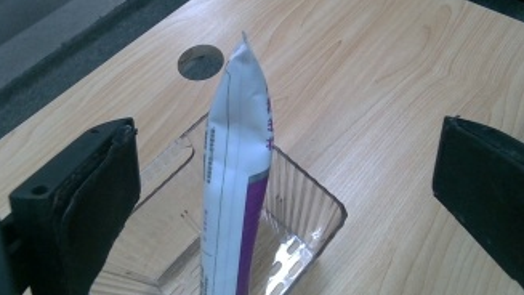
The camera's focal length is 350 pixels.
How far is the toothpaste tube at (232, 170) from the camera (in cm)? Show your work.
Actual size ≈ 3.4 cm
Opposite edges: (204, 168), (268, 173)
Size in pixels = √((268 - 204)² + (173 - 168)²) = 64 px
Distance = focal length · actual size / size in pixels = 350 · 3.4 / 64 = 18.6 cm
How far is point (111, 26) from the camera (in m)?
1.301
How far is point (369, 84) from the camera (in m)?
0.333
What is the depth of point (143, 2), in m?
1.359
